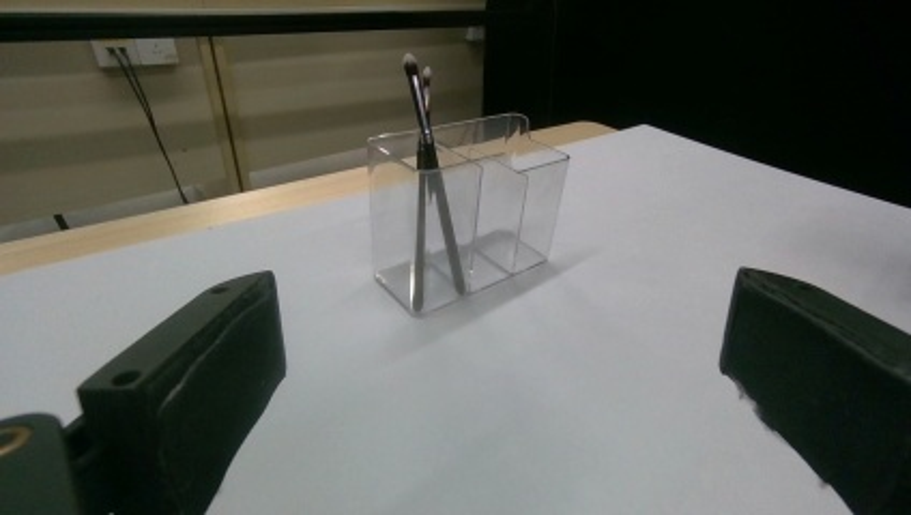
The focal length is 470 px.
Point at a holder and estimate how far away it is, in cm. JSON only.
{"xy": [473, 202], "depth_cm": 27.6}
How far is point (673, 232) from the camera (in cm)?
41.8
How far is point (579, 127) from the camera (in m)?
0.729
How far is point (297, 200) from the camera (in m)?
0.470
